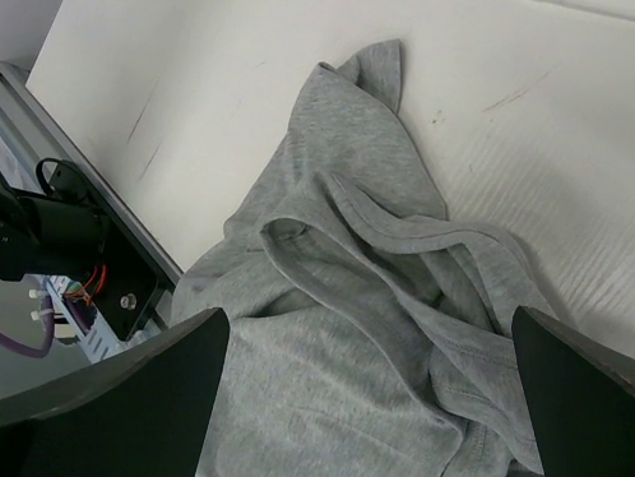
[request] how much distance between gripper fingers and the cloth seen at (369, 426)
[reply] About 154mm.
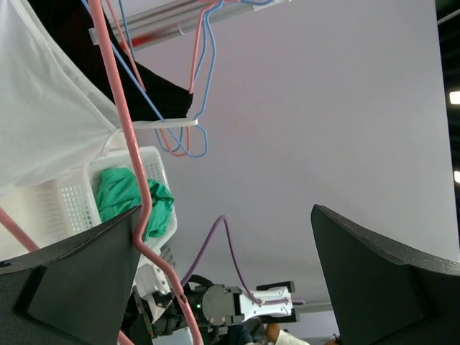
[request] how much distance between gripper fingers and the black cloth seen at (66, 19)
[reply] About 372mm.
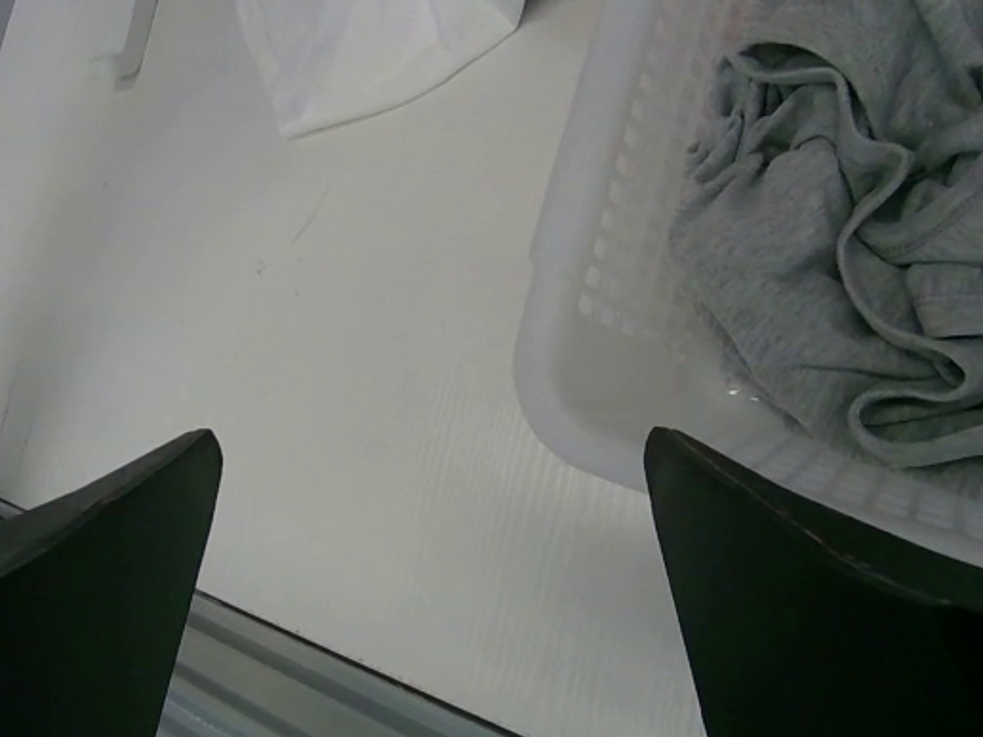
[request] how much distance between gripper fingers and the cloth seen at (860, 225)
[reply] About 168mm.
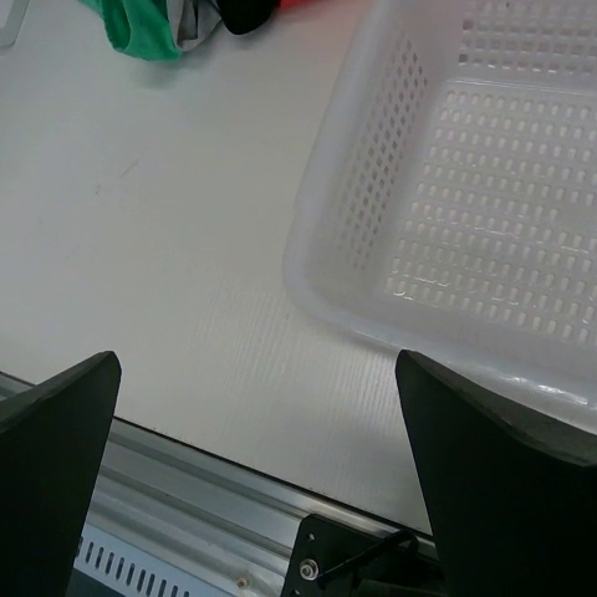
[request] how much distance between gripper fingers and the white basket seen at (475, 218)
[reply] About 282mm.
